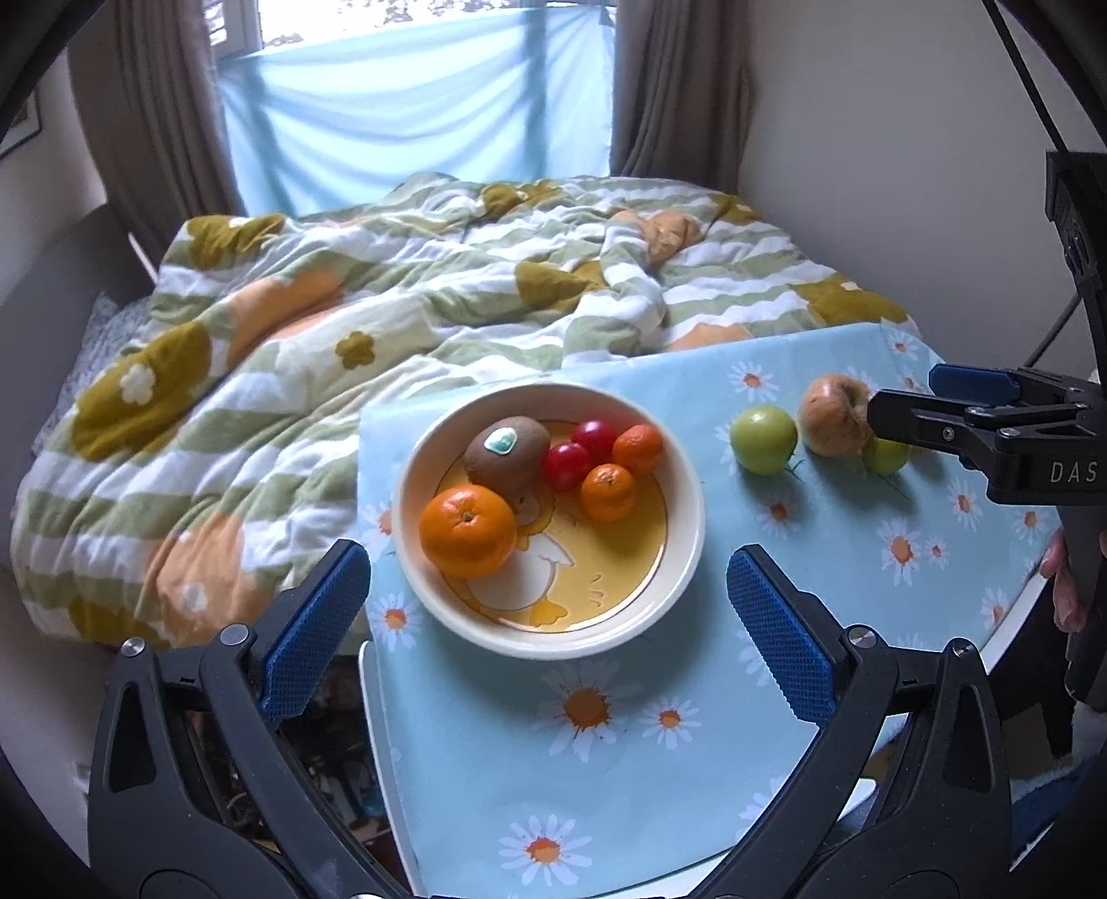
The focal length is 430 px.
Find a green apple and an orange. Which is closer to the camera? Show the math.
Green apple: at (762, 435), depth: about 28.4 cm
Orange: at (467, 529), depth: about 23.1 cm
Depths: 23.1 < 28.4
Answer: orange
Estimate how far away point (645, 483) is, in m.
0.30
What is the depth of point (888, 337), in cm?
44.0
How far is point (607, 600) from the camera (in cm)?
24.8
